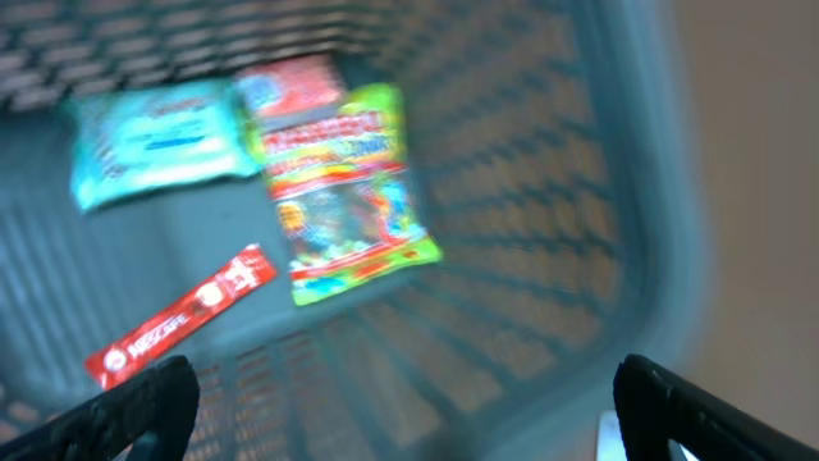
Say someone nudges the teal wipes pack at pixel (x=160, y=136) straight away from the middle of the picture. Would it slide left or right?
left
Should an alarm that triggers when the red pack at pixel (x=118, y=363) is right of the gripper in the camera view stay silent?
yes
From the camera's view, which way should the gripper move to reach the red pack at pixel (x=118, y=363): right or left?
left
